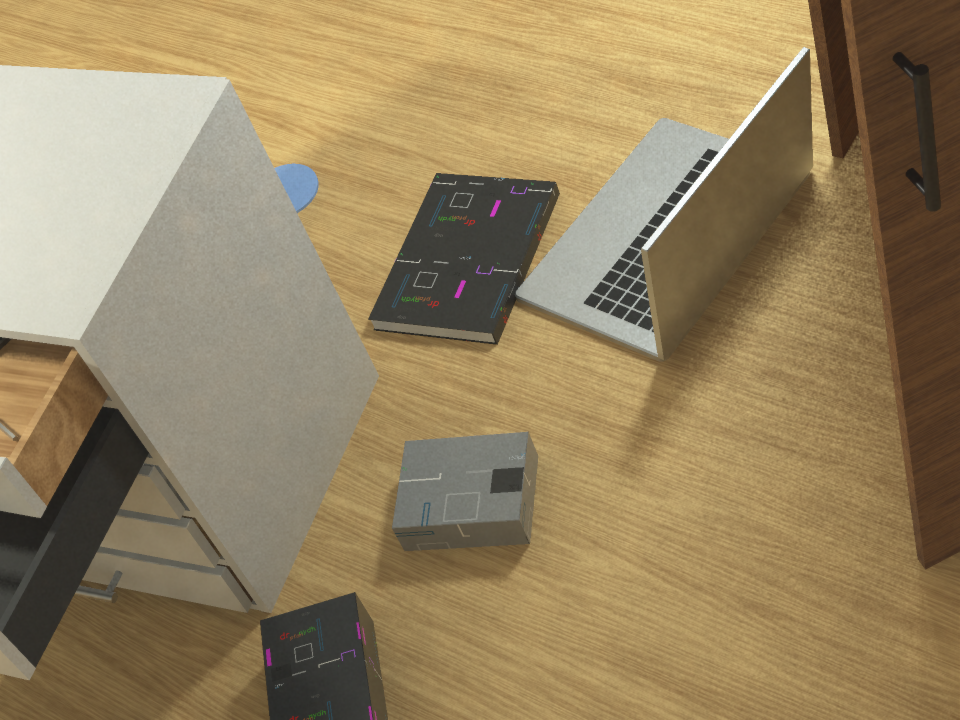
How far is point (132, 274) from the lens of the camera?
1555mm

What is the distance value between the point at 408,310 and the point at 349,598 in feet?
1.352

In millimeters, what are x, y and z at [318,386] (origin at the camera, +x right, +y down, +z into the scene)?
(-175, 29, 1887)

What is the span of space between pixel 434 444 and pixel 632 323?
10.52 inches

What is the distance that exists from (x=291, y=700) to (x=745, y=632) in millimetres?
447

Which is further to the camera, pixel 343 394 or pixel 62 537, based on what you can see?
pixel 343 394

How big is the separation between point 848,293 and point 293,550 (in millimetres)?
667

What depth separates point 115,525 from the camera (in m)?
1.769

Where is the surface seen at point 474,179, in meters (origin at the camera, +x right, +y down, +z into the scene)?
(-0.007, -0.222, 2.143)

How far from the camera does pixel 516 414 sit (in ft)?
6.320

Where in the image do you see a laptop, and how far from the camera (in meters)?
[692, 236], 1.827 meters

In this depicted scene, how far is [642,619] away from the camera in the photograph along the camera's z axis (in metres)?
1.725

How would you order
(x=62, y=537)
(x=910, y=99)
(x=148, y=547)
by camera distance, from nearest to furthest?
(x=910, y=99) < (x=62, y=537) < (x=148, y=547)

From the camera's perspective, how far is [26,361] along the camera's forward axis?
64.05 inches

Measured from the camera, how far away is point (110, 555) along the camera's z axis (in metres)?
1.839

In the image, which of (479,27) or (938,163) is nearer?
(938,163)

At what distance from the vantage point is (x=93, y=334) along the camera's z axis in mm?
1513

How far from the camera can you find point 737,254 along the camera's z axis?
195.0 centimetres
